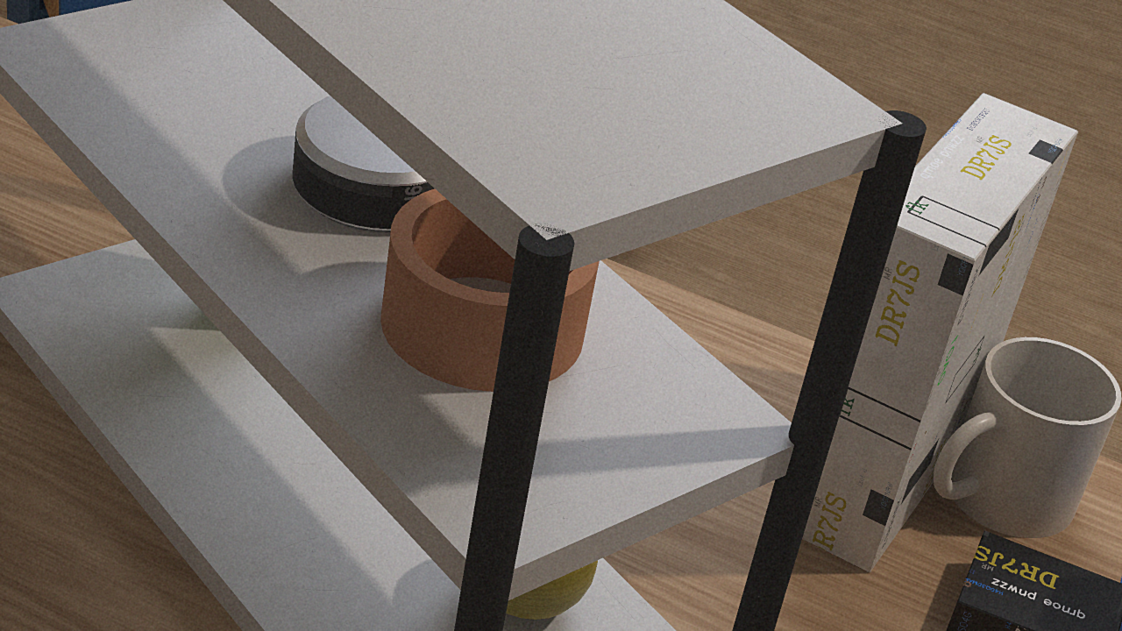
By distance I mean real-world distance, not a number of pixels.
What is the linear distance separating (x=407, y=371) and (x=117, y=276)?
1.175 feet

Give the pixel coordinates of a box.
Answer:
(936, 319)

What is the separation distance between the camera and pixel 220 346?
1.14 metres

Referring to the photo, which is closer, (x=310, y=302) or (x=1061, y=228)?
(x=310, y=302)

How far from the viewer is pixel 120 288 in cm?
116.5

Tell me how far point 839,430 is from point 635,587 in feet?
0.45

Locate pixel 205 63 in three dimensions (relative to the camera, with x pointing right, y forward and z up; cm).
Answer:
(-19.2, 106.1, 13.6)

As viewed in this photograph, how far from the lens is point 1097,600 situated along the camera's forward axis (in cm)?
106.0

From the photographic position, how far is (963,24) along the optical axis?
3696 mm

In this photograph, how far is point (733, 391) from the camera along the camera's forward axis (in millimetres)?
901

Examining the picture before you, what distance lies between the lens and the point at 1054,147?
106.2cm

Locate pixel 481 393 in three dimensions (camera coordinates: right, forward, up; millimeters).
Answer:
(-35, 873, -35)

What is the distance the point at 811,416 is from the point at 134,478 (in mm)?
385

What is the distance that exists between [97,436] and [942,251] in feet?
1.51

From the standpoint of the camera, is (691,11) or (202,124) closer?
(691,11)

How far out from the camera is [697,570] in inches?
42.17

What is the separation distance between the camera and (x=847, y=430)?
105.1 cm
